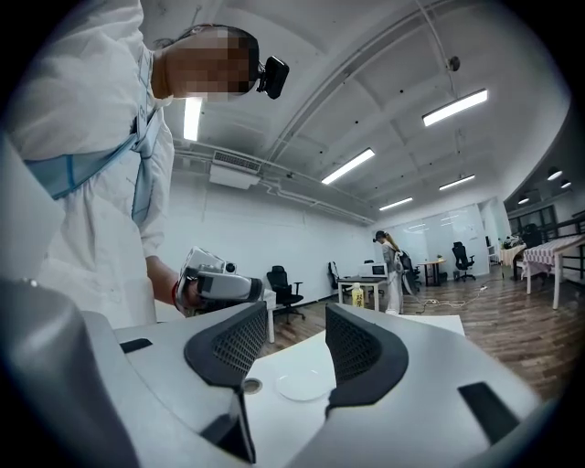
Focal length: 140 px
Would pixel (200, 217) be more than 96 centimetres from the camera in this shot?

yes

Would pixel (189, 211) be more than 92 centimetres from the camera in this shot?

yes

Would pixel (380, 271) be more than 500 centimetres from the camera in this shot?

no

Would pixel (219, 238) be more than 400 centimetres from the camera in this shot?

no

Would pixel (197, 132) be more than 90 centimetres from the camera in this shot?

yes

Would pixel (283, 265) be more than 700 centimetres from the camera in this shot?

no

